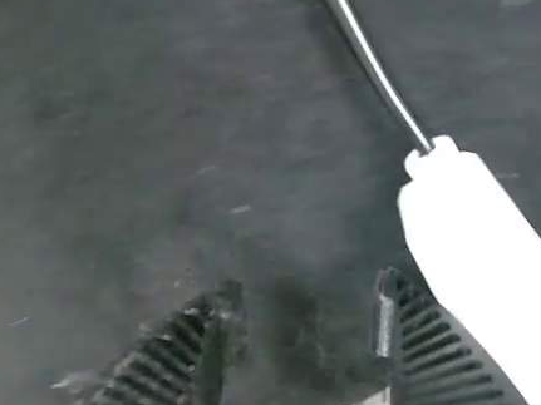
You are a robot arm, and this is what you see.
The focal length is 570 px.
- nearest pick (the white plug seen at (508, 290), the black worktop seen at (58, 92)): The white plug
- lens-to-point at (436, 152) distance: 12 centimetres
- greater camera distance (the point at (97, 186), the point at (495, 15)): The point at (97, 186)
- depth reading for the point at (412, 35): 11 centimetres
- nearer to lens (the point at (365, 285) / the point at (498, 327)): The point at (498, 327)
